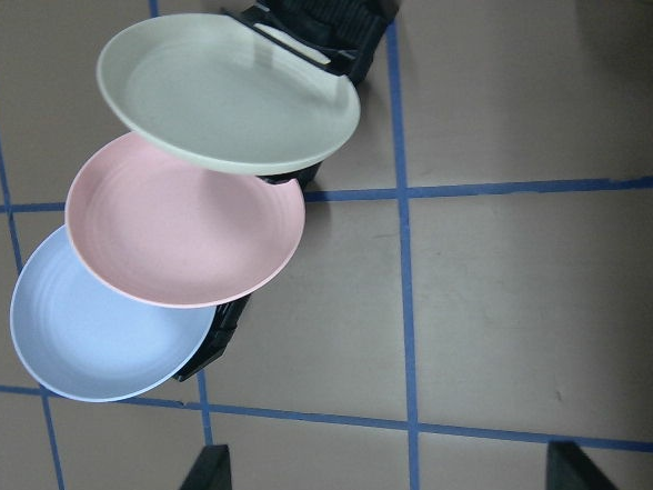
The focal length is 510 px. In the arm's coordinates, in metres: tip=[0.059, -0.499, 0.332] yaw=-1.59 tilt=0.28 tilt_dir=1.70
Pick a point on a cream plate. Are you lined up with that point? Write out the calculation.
Cream plate: pixel (225, 93)
Where the gripper would land: (461, 273)
Gap right in the picture ≈ -0.182 m
Gap up in the picture ≈ 0.160 m
Picture right, in the arm's axes = (cos(yaw), sin(yaw)) = (cos(-1.59), sin(-1.59)) = (-0.019, -1.000)
Picture up, in the arm's axes = (-sin(yaw), cos(yaw)) = (1.000, -0.019)
Move = gap right × picture right + gap up × picture up = -0.182 × (-0.019, -1.000) + 0.160 × (1.000, -0.019) = (0.163, 0.179) m
Target = tip + move = (0.059, -0.499) + (0.163, 0.179) = (0.222, -0.320) m
Length of the move = √(0.163² + 0.179²) = 0.242 m
Lined up (within 0.02 m)? 0.242 ≥ 0.02, so no
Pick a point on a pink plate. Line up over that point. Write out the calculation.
Pink plate: pixel (180, 233)
Where the gripper would land: (461, 273)
Gap right in the picture ≈ -0.240 m
Gap up in the picture ≈ 0.044 m
Picture right, in the arm's axes = (cos(yaw), sin(yaw)) = (cos(-1.59), sin(-1.59)) = (-0.019, -1.000)
Picture up, in the arm's axes = (-sin(yaw), cos(yaw)) = (1.000, -0.019)
Move = gap right × picture right + gap up × picture up = -0.240 × (-0.019, -1.000) + 0.044 × (1.000, -0.019) = (0.049, 0.239) m
Target = tip + move = (0.059, -0.499) + (0.049, 0.239) = (0.108, -0.260) m
Length of the move = √(0.049² + 0.239²) = 0.244 m
Already lined up (within 0.02 m)? 0.244 ≥ 0.02, so no
